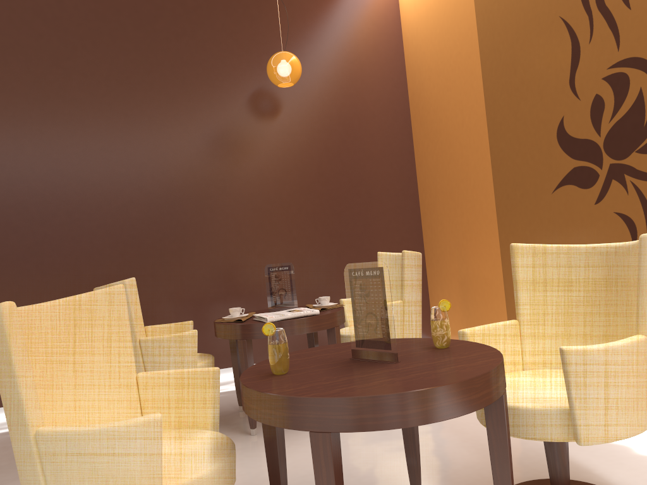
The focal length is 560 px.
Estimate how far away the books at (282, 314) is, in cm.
350.5
